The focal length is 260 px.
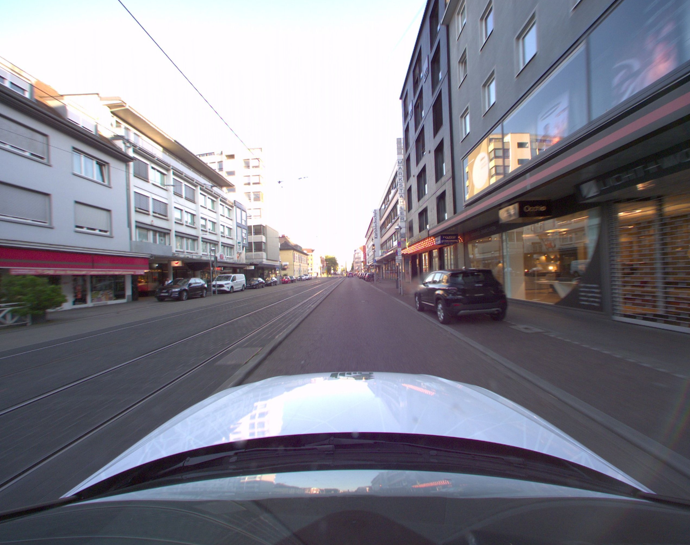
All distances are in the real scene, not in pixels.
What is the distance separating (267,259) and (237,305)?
136ft

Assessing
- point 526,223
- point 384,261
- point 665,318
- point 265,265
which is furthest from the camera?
point 265,265

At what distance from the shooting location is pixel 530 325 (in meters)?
6.67

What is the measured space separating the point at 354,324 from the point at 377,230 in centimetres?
4867

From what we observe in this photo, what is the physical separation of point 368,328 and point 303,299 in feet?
27.7

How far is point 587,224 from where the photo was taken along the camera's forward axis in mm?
7334

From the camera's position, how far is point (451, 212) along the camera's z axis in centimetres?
1624

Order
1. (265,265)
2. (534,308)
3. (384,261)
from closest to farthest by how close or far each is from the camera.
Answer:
(534,308) < (384,261) < (265,265)

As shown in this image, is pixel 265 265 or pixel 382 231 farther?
pixel 382 231

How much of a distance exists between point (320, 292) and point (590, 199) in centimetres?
1636

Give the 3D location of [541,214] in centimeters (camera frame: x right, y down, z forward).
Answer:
(586, -171, 782)

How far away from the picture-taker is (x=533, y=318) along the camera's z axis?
24.1 feet

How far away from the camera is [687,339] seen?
477 cm

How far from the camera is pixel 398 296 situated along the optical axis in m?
15.8

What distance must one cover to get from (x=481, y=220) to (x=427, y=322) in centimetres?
602

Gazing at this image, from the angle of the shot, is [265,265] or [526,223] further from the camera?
[265,265]

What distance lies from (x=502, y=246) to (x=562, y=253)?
14.3ft

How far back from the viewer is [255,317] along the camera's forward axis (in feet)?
29.9

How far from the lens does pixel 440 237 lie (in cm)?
1477

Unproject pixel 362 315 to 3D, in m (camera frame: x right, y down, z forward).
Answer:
(0.58, 1.50, 9.22)

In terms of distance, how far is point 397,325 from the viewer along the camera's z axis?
7579 millimetres

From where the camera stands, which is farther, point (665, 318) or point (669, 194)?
point (669, 194)

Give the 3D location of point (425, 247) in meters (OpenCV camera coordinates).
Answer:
(6.88, -2.14, 22.55)
